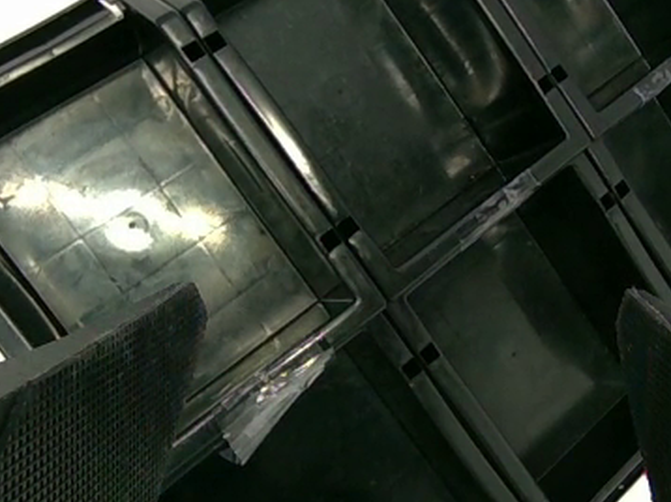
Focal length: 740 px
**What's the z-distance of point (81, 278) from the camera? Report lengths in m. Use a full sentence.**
Looking through the camera, point (81, 278) is about 0.349 meters away.

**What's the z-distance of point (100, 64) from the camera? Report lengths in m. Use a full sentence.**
Looking through the camera, point (100, 64) is about 0.342 meters away.

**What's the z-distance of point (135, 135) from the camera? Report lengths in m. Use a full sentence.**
Looking through the camera, point (135, 135) is about 0.357 meters away.

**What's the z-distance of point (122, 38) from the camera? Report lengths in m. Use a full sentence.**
Looking through the camera, point (122, 38) is about 0.333 meters away.

